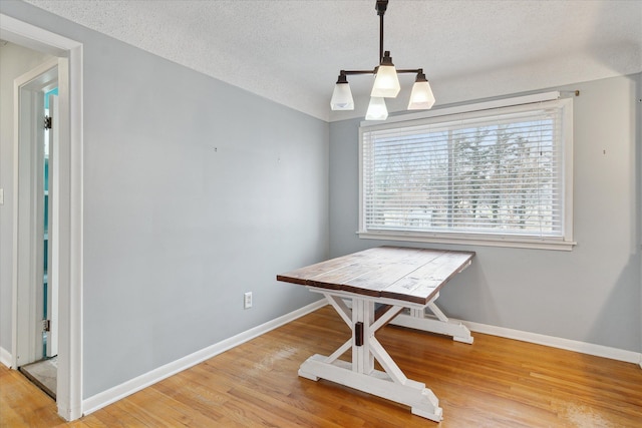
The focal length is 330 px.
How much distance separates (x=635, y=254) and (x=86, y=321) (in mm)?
3657

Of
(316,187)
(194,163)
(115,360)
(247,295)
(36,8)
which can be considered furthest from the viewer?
(316,187)

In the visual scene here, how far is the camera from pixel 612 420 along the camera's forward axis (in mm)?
1734

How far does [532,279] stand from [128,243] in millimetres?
3063

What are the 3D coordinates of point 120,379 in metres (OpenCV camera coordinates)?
(-1.19, 0.98, 1.94)

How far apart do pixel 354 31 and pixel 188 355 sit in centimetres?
253

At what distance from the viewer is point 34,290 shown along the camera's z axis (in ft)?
7.42

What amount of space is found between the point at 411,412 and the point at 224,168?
2.06 meters

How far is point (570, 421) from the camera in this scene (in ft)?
5.66

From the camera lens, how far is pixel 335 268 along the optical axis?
220cm

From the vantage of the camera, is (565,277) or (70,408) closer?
(70,408)

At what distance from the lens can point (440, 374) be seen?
221 cm

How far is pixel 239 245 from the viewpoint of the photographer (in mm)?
2713

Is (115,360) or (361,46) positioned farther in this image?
(361,46)

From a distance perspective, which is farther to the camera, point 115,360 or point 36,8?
point 115,360

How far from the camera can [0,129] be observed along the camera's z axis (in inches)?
94.3

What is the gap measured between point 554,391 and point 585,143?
1.83 m

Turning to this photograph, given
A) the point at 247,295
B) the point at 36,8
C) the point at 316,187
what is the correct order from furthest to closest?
1. the point at 316,187
2. the point at 247,295
3. the point at 36,8

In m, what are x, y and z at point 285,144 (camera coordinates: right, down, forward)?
(-0.35, -0.68, 3.20)

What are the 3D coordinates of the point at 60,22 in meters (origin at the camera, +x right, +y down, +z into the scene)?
(-1.34, -0.99, 1.69)

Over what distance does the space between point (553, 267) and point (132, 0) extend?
11.5 ft

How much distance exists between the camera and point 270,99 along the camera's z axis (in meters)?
2.99

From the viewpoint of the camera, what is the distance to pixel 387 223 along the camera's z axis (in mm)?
3492
